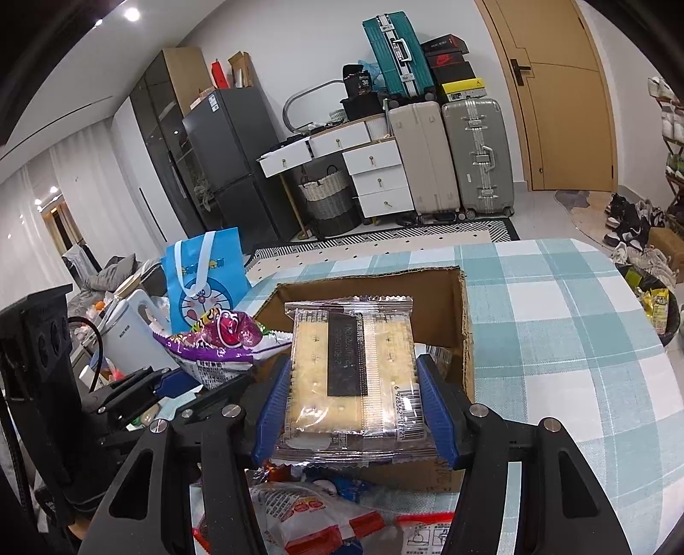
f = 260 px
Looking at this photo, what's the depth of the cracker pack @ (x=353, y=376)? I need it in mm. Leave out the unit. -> 104
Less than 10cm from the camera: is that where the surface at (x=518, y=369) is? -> No
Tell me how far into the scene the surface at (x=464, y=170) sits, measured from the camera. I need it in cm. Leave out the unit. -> 140.9
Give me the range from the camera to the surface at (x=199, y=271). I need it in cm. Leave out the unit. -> 50.0
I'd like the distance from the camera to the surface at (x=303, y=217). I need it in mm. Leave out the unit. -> 2266
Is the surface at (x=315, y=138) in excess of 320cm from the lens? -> No
